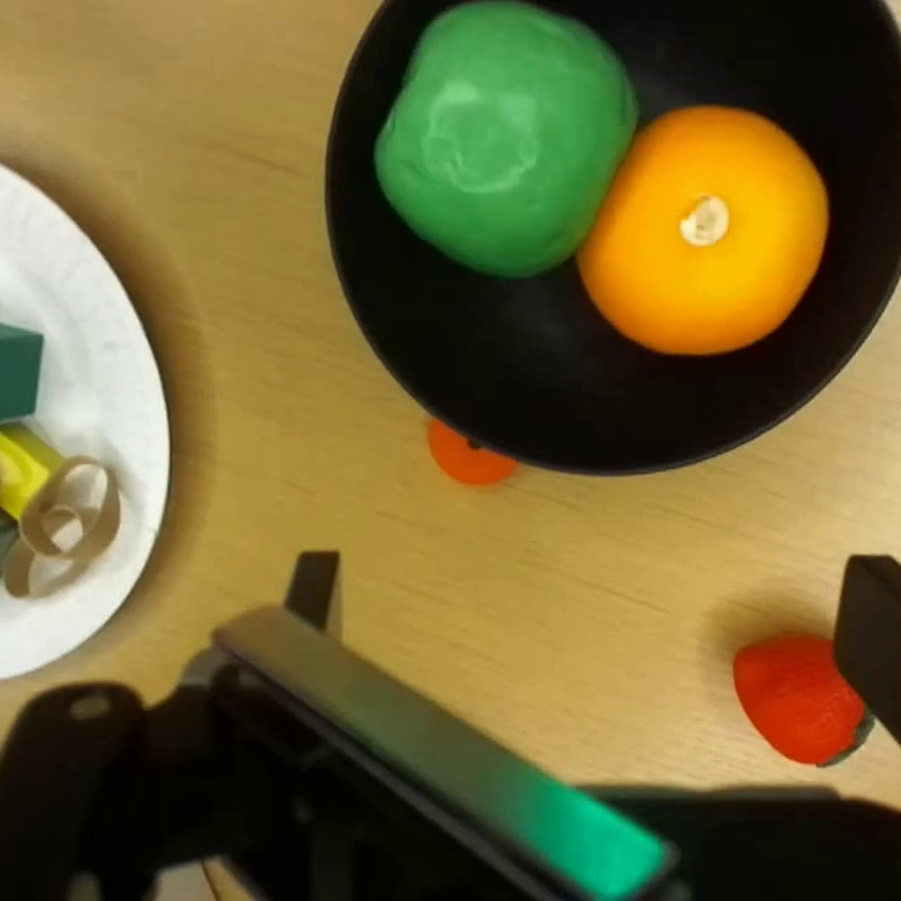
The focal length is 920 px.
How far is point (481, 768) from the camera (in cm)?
8.6
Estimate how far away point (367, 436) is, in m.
0.374
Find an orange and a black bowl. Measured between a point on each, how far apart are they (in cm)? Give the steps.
Orange: pixel (701, 248), depth ≈ 27.0 cm
Black bowl: pixel (501, 352), depth ≈ 33.9 cm
Gap across the image ≈ 5.8 cm
Depth gap = 33.9 - 27.0 = 6.9 cm
Distance = √(gap across the image² + depth gap²) = √(5.8² + 6.9²) = 9.0 cm
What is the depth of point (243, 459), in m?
0.388
